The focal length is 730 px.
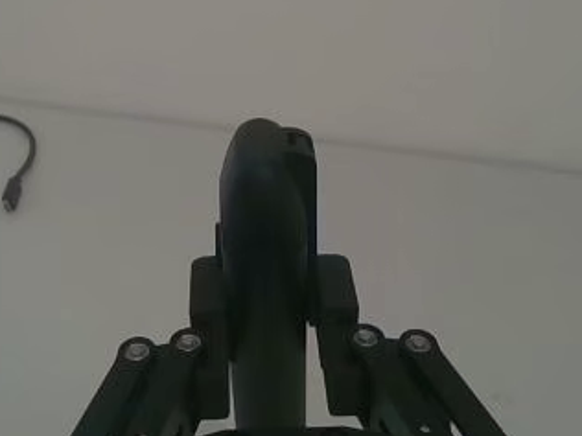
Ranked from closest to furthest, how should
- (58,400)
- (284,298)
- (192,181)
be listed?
(284,298), (58,400), (192,181)

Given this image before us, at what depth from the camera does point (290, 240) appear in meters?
0.158

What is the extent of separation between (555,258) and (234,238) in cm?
39.1

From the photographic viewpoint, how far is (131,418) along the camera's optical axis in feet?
0.448

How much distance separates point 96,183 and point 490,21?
1.093 feet

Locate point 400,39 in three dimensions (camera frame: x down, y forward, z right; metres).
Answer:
(-0.147, 0.588, 0.089)

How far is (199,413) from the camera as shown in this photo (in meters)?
0.153

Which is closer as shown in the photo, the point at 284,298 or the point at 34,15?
the point at 284,298

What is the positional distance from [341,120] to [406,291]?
0.747ft

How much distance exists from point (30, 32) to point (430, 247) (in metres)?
0.422

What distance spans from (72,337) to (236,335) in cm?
27.5

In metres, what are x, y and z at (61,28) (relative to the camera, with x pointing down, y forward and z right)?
(-0.176, 0.648, -0.214)

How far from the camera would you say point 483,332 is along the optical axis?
0.431 meters

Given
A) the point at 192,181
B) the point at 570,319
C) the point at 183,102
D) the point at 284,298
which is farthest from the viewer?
the point at 183,102

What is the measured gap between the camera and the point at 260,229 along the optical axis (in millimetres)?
156

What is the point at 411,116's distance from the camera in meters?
0.627

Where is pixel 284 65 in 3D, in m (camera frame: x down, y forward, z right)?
(-0.133, 0.623, -0.006)

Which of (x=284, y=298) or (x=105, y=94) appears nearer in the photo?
(x=284, y=298)

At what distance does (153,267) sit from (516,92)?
0.328 meters

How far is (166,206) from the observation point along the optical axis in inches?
20.93

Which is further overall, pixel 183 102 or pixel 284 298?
pixel 183 102

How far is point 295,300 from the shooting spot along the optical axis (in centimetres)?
16.3

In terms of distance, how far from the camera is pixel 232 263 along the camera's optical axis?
16.0cm
